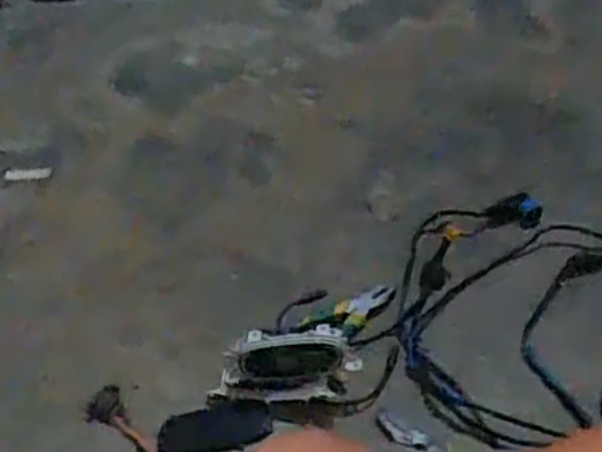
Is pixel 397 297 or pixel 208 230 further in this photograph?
pixel 208 230

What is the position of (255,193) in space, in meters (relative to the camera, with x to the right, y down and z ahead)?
(-0.062, -0.044, 1.100)

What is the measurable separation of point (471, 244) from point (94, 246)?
51.7cm

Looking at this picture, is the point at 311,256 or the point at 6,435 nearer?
the point at 6,435

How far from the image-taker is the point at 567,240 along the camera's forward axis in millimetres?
1117

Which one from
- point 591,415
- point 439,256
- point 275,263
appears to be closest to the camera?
point 591,415

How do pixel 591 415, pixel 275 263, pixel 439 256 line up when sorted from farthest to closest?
pixel 275 263, pixel 439 256, pixel 591 415

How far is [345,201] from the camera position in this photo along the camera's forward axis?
1.135 m

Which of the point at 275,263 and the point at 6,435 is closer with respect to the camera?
the point at 6,435

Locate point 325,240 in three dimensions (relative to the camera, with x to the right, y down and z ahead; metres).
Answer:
(0.035, 0.021, 1.155)

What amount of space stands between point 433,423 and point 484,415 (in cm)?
6.0

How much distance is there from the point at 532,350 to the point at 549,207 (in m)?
0.272

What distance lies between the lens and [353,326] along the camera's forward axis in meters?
1.004

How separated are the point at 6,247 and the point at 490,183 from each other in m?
0.669

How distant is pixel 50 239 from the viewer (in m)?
1.111

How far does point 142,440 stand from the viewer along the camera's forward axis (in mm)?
933

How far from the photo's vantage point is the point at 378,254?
118.8 cm

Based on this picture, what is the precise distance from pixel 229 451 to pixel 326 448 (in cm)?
35.5

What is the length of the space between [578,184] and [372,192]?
315 mm

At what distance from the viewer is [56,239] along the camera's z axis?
111.1cm

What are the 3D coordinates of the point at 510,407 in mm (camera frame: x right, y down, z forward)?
(247, 214, 946)

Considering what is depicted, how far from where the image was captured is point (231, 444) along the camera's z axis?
91.4cm

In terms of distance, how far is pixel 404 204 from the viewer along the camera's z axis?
1143 mm
